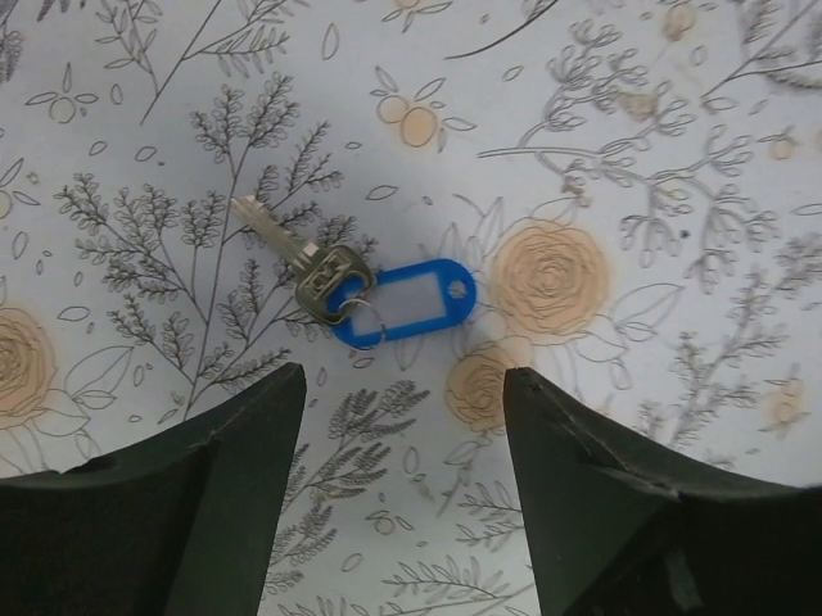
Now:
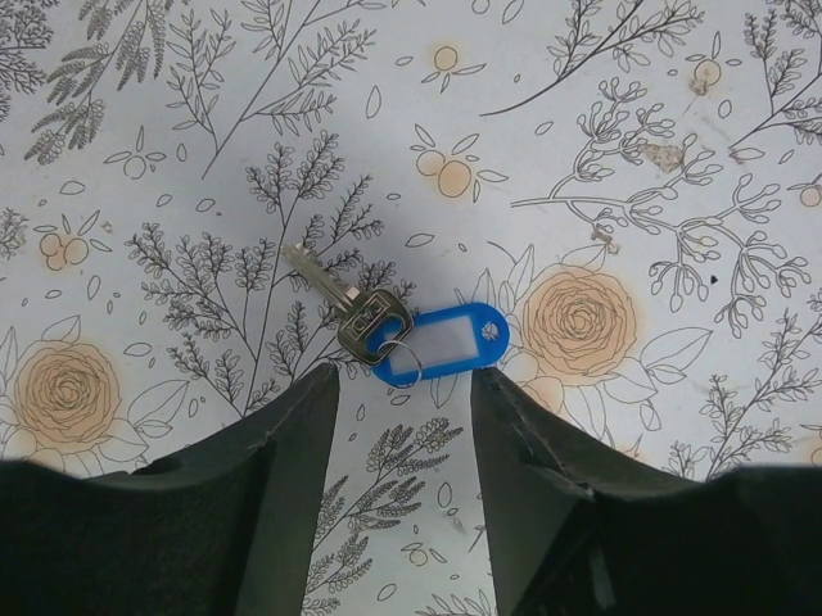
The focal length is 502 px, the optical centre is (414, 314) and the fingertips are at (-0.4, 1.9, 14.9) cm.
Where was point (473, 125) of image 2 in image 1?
[438, 68]
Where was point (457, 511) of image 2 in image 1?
[424, 477]
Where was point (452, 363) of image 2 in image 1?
[417, 323]
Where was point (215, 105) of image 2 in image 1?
[153, 42]
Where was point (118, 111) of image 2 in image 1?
[40, 44]
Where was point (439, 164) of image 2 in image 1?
[402, 111]
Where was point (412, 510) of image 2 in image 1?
[378, 477]
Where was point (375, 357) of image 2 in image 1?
[335, 317]
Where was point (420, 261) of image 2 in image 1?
[383, 215]
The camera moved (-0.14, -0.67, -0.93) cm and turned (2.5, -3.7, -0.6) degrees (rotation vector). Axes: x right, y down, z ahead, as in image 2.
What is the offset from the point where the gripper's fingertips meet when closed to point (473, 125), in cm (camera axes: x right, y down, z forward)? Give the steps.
In image 1: (438, 68)
Lens distortion: small
Corrected for the turn = (438, 68) rotated by (-2.5, 3.7, 0.6) degrees = (472, 94)
Disparity in y = 94 - 125 = -31 px
Pixels from centre = 94 - 314 = -220 px
Depth = (focal length * move down - pixels from centre * move ahead) / disparity = (502 * (-0.67) - (-220) * (-0.93)) / (-31) = (-336.34 - 204.6) / (-31) = -540.94 / (-31) = 17.4 cm
Right of the camera = (x - centre x) * depth / focal length = (473 - 414) * 17.4 / 502 = 2.0 cm
Down from the camera = (y - centre y) * depth / focal length = (125 - 314) * 17.4 / 502 = -6.6 cm
From the fingertips = (right, down, depth) - fingertips = (2.0, -6.6, 17.4) - (-0.4, 1.9, 14.9) = (2.4, -8.5, 2.5) cm
Would closing now pinch that exact spot? no
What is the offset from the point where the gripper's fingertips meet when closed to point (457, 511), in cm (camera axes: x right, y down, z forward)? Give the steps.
In image 1: (424, 477)
Lens distortion: small
Corrected for the turn = (424, 477) rotated by (-2.5, 3.7, 0.6) degrees = (455, 502)
Disparity in y = 502 - 511 = -9 px, too small to triangulate
Depth ≈ 17.1 cm
Right of the camera = (x - centre x) * depth / focal length = (457 - 414) * 17.1 / 502 = 1.5 cm
Down from the camera = (y - centre y) * depth / focal length = (511 - 314) * 17.1 / 502 = 6.7 cm
From the fingertips = (right, down, depth) - fingertips = (1.5, 6.7, 17.1) - (-0.4, 1.9, 14.9) = (1.9, 4.8, 2.2) cm
Would closing now pinch that exact spot? no
